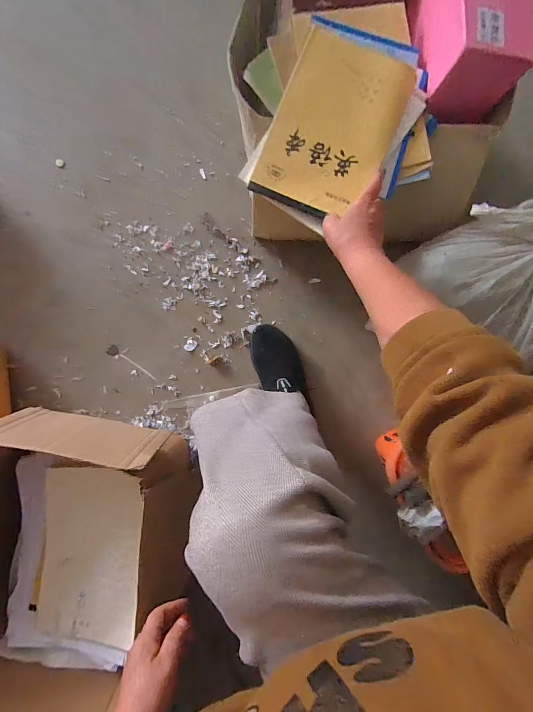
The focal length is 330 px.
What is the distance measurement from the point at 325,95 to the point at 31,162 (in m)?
0.639

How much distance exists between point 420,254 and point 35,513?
77.7 cm

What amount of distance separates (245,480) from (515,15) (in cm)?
68.4

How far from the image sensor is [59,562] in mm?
535

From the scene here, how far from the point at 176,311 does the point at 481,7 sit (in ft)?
2.156

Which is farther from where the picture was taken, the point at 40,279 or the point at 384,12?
the point at 40,279

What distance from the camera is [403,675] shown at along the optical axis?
0.183 meters

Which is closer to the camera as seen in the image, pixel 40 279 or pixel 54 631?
pixel 54 631

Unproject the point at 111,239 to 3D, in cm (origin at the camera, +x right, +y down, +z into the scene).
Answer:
(-33.3, -24.9, 71.6)

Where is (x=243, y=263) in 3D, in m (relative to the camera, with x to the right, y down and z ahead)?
(-0.050, -0.201, 0.721)

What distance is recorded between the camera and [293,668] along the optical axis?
215 millimetres

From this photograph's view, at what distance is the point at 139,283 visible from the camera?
2.333 feet

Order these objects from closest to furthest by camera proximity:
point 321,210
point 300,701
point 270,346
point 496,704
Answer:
point 496,704, point 300,701, point 321,210, point 270,346

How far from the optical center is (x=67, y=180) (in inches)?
28.48

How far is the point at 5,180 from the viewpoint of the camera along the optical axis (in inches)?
28.16

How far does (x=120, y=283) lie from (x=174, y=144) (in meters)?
0.333

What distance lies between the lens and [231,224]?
2.388ft

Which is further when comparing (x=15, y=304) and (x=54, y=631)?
(x=15, y=304)

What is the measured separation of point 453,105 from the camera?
497 millimetres

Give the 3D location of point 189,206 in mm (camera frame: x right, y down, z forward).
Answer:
(-169, -327, 726)

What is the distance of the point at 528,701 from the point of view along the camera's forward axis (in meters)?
0.154

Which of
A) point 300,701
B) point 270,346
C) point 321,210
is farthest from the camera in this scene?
point 270,346

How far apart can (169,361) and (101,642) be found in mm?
472
